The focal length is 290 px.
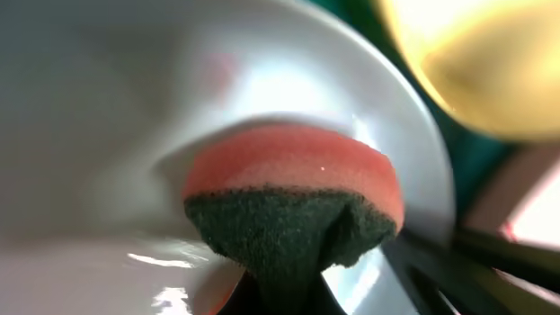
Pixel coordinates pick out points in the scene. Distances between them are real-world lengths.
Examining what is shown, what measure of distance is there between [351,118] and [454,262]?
0.063 metres

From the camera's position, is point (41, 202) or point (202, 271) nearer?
point (41, 202)

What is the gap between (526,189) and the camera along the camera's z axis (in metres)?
0.122

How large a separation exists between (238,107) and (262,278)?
44 millimetres

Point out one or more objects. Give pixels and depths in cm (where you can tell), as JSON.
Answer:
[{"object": "sponge", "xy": [294, 176]}, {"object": "light blue plate", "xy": [93, 95], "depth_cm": 6.8}]

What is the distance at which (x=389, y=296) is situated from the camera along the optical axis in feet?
0.402

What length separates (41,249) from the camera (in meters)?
0.081

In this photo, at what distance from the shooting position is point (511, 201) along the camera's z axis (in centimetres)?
12.4

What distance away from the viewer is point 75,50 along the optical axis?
0.063m

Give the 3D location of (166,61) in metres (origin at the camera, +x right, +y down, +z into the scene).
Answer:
(-0.027, -0.023, 0.070)

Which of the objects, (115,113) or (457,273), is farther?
(457,273)

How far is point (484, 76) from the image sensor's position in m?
0.106

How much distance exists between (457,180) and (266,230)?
4.19 inches

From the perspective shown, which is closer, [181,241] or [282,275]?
[282,275]

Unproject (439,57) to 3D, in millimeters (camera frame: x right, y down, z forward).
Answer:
(53, -33, 96)

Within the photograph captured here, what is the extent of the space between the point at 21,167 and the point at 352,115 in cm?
8.9

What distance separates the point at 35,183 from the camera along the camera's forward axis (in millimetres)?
74

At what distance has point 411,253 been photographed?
106 mm
